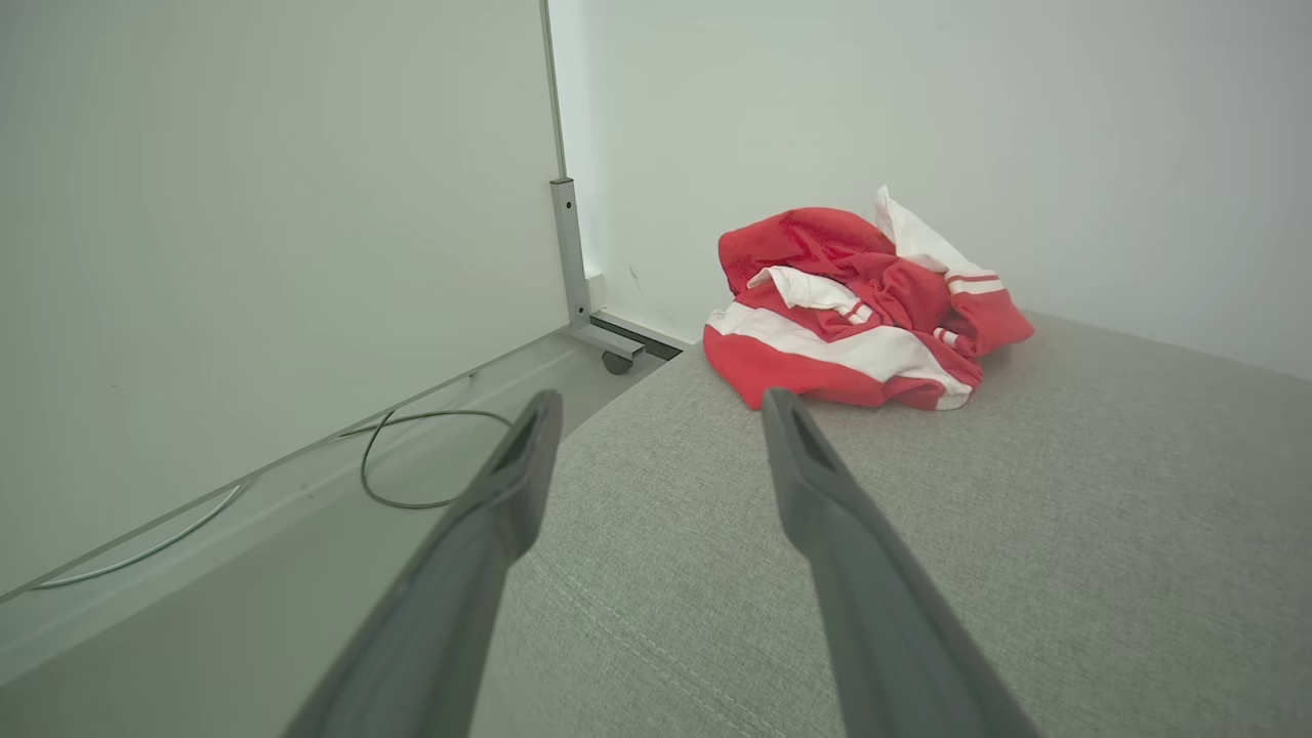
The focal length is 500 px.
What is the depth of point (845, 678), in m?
0.072
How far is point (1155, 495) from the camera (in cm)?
26.4
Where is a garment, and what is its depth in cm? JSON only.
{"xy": [860, 327], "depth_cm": 35.6}
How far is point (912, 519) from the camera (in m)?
0.273
